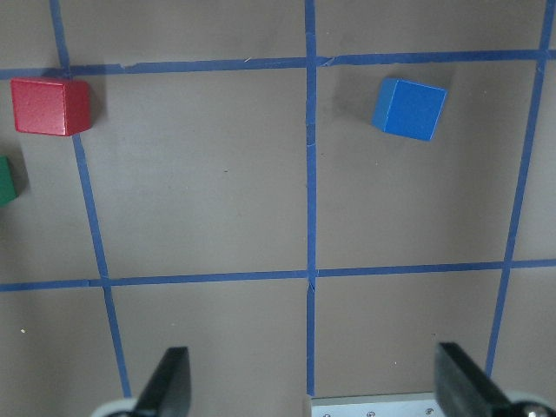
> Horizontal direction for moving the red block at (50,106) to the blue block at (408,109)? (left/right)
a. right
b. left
a
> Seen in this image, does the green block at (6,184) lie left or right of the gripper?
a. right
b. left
b
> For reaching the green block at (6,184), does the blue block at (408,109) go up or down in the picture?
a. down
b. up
a
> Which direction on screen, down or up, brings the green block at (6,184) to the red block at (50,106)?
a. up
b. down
a
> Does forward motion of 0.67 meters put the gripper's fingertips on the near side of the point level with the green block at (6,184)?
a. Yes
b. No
b
